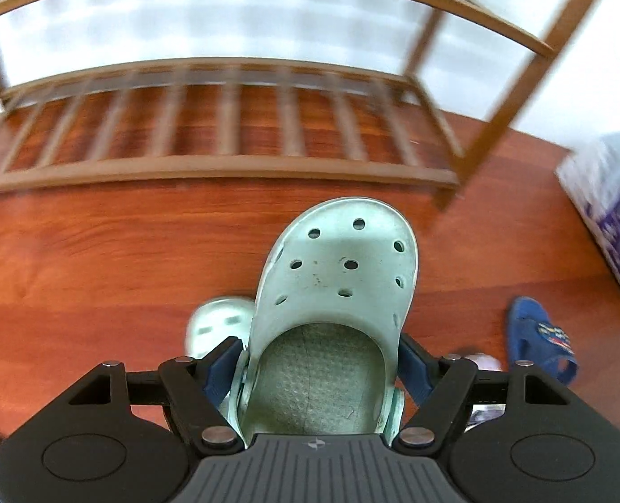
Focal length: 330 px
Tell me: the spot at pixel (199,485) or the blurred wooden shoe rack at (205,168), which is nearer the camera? spot at pixel (199,485)
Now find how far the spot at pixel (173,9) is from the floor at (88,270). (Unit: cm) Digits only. 34.2
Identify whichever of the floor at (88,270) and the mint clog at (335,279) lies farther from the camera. floor
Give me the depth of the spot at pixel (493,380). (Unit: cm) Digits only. 8.3
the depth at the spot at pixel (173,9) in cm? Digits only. 32.9
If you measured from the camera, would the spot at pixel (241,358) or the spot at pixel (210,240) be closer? spot at pixel (241,358)
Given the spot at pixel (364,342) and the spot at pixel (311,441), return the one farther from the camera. spot at pixel (364,342)
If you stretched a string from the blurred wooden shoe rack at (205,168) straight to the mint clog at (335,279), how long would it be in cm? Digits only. 21.9
